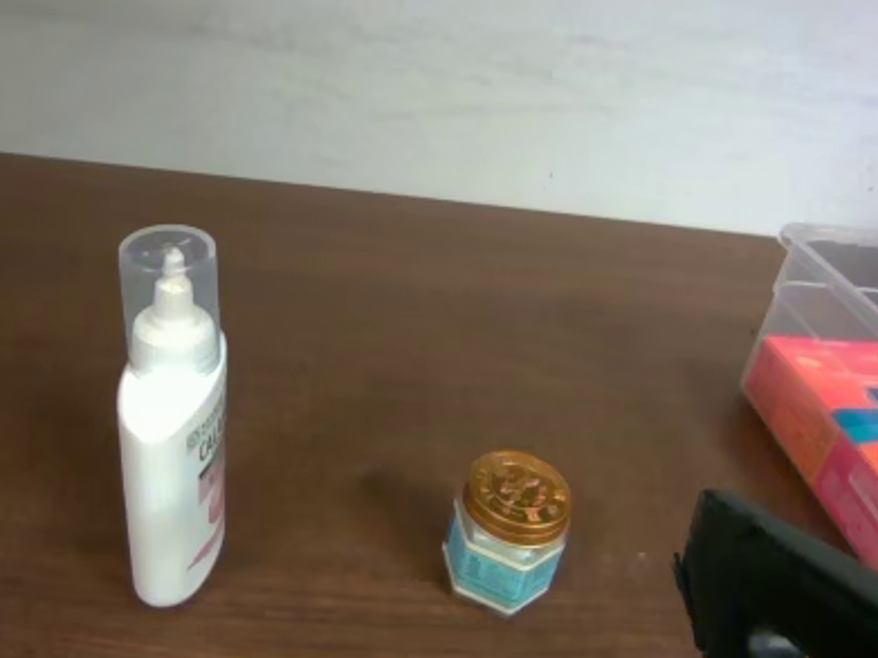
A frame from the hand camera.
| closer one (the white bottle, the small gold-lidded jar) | the white bottle |
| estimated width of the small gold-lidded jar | 0.04m |
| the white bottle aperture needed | 0.03m |
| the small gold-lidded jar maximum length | 0.06m |
